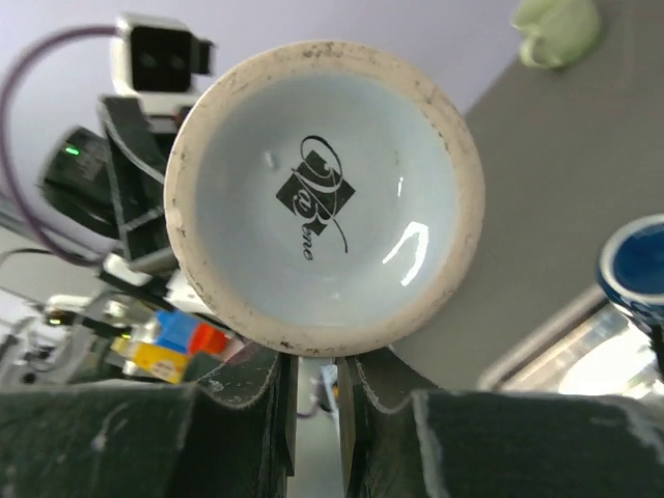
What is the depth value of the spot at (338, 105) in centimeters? 8.3
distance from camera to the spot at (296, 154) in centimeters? 8.9
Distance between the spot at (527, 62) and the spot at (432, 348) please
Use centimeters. 39.8
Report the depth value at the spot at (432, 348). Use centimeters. 50.7
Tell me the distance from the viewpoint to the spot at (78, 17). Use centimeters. 57.1
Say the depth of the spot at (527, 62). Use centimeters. 53.8
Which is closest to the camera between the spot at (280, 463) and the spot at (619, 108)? spot at (280, 463)
